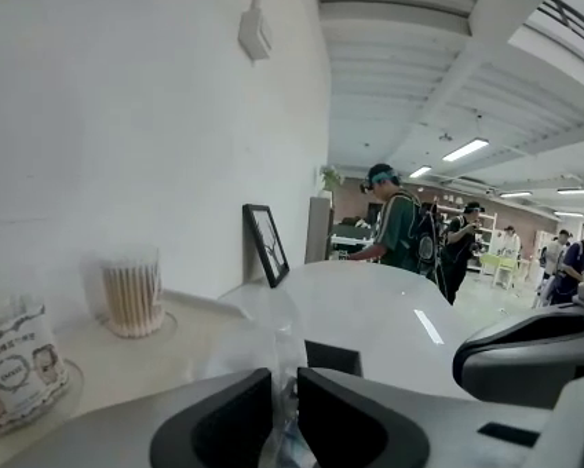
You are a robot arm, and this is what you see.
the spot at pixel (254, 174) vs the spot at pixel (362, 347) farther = spot at pixel (254, 174)
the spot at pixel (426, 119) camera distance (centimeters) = 277.3
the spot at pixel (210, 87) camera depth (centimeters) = 30.9
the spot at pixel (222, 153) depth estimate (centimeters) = 37.3
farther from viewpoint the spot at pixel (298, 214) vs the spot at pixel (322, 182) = spot at pixel (322, 182)
